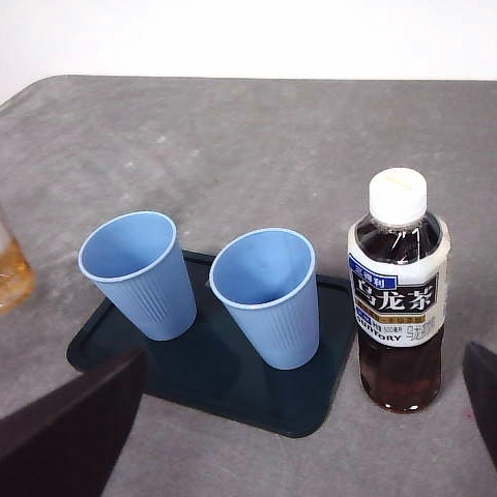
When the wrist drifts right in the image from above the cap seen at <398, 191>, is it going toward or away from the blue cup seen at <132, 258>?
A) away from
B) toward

A

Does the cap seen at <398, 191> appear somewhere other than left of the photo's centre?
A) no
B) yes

B

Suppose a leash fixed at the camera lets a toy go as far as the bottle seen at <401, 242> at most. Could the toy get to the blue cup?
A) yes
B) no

B

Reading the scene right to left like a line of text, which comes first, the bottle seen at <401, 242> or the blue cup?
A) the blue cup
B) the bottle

B

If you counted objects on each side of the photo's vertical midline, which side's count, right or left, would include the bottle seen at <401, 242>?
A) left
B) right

B

